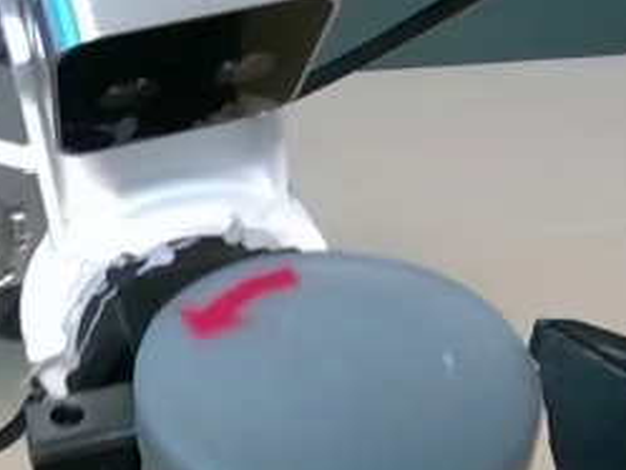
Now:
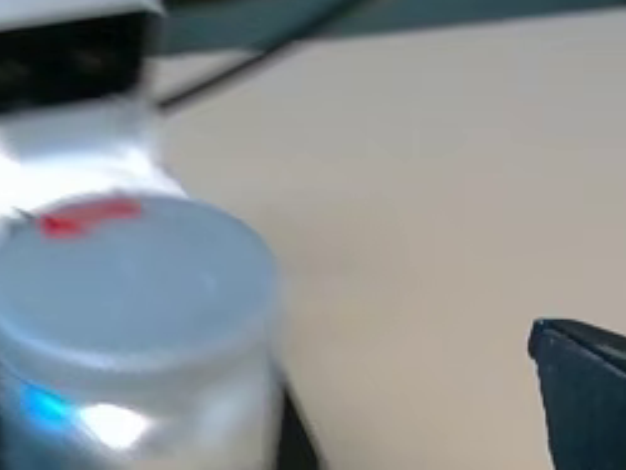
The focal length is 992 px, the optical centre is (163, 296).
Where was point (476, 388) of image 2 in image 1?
hidden
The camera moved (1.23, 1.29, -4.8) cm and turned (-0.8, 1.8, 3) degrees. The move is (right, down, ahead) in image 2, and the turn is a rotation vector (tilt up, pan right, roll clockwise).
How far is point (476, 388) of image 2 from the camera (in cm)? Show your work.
Match in image 1: hidden, so can't triangulate
Depth by eye: about 44.4 cm
